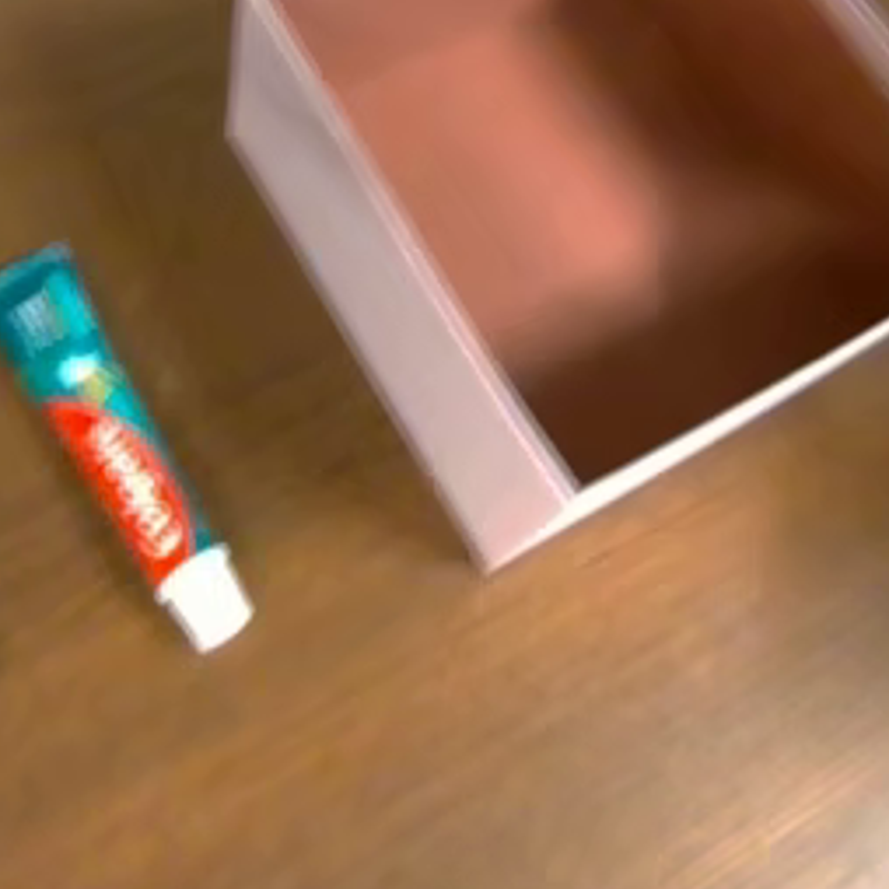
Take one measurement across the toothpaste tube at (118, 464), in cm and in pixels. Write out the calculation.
True size ~ 14.7 cm
Edges: (11, 264), (216, 646)
Size in pixels = sqrt((216 - 11)**2 + (646 - 264)**2) = 434 px
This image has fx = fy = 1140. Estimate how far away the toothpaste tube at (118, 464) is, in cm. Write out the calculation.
Distance = focal length * true size / size in pixels = 1140 * 14.7 / 434 = 38.6 cm
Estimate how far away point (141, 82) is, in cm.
43.2
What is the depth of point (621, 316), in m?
0.432
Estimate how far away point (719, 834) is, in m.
0.364
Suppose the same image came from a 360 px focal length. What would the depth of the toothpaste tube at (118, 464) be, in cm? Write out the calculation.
Distance = focal length * true size / size in pixels = 360 * 14.7 / 434 = 12.2 cm
